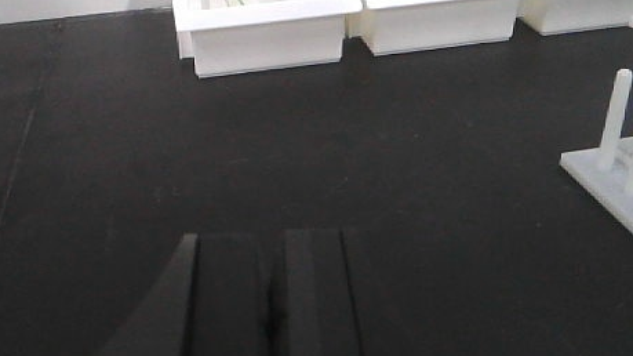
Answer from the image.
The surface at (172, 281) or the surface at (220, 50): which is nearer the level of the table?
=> It's the surface at (220, 50).
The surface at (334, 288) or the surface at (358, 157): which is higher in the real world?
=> It's the surface at (334, 288).
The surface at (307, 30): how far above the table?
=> It's 36 mm up.
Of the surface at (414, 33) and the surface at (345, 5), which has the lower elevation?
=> It's the surface at (414, 33).
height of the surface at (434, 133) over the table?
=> It's 0 mm up.
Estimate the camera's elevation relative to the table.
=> The camera is at 251 mm.
